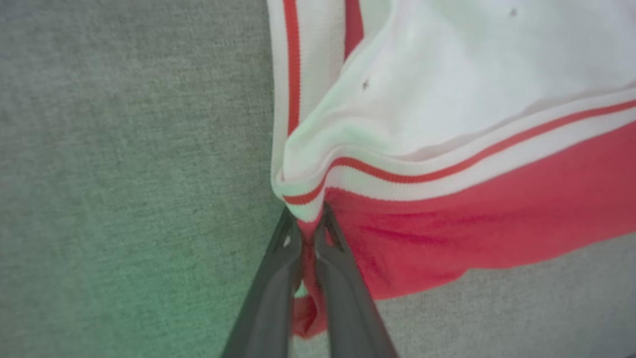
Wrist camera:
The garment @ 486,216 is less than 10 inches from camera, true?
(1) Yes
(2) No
(1)
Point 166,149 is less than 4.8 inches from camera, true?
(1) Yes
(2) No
(1)
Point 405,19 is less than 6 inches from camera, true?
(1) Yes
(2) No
(1)
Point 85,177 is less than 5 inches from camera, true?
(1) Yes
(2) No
(1)
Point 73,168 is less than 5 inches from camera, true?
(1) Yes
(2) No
(1)
